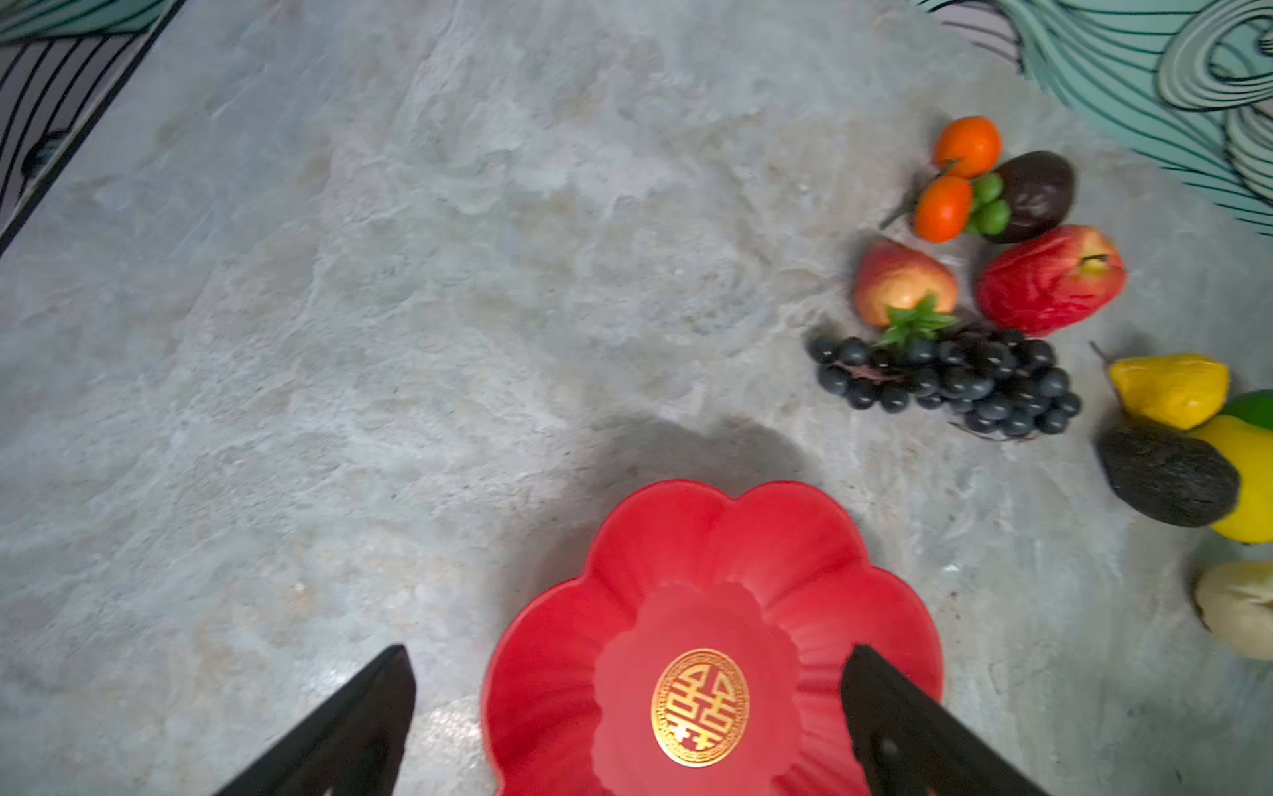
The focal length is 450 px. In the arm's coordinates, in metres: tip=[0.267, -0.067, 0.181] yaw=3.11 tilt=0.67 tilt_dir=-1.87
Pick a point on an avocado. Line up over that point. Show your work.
Avocado: at (1036, 175)
Going straight down, the gripper lands at: (562, 556)
Gap right in the image ≈ 0.328 m
Gap up in the image ≈ 0.240 m
Image right, in the arm's axes = (cos(yaw), sin(yaw)) = (cos(3.11), sin(3.11)) = (-1.000, 0.032)
Image up, in the arm's axes = (-sin(yaw), cos(yaw)) = (-0.032, -1.000)
Move = gap right × image right + gap up × image up = 0.328 × (-1.000, 0.032) + 0.240 × (-0.032, -1.000) = (-0.336, -0.230) m
Goal = tip + move = (0.267, -0.067) + (-0.336, -0.230) = (-0.069, -0.297) m
Length of the move = √((-0.336)² + (-0.230)²) = 0.407 m
Lined up before moving (within 0.02 m)? 0.407 ≥ 0.02, so no
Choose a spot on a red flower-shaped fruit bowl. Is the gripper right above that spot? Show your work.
Red flower-shaped fruit bowl: at (665, 670)
Going straight down, the gripper lands at: (562, 556)
Gap right in the image ≈ 0.062 m
Gap up in the image ≈ -0.063 m
Image right, in the arm's axes = (cos(yaw), sin(yaw)) = (cos(3.11), sin(3.11)) = (-1.000, 0.032)
Image up, in the arm's axes = (-sin(yaw), cos(yaw)) = (-0.032, -1.000)
Move = gap right × image right + gap up × image up = 0.062 × (-1.000, 0.032) + (-0.063) × (-0.032, -1.000) = (-0.060, 0.065) m
Goal = tip + move = (0.267, -0.067) + (-0.060, 0.065) = (0.207, -0.002) m
Length of the move = √((-0.060)² + 0.065²) = 0.088 m
Lined up (within 0.02 m)? 0.088 ≥ 0.02, so no
